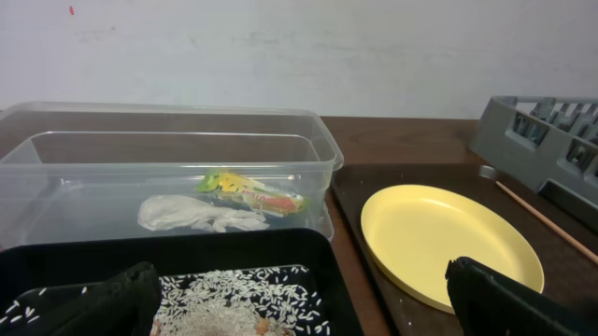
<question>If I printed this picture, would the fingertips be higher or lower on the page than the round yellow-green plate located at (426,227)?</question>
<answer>lower</answer>
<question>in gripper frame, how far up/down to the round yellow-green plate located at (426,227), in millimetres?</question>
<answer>149 millimetres down</answer>
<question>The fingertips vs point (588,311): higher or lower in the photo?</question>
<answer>higher</answer>
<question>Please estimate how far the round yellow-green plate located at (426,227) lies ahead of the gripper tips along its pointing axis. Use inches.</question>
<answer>8.8 inches</answer>
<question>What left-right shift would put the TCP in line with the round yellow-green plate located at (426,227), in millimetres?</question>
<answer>149 millimetres right</answer>
